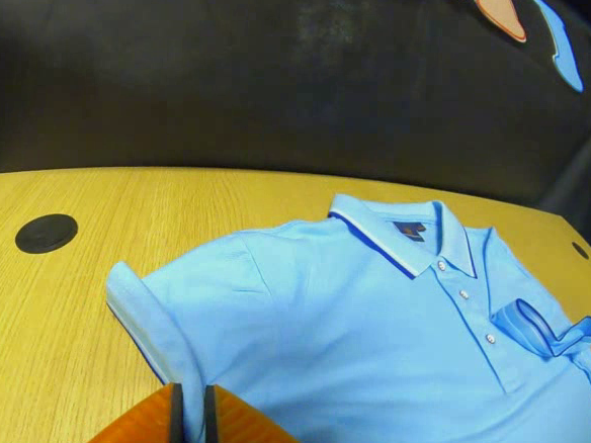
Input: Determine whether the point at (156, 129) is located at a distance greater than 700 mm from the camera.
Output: No
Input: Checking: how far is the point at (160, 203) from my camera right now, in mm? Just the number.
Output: 263
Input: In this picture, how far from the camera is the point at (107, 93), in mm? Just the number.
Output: 250
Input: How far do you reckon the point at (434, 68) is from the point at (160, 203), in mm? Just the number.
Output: 358
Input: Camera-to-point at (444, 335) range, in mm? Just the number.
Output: 204
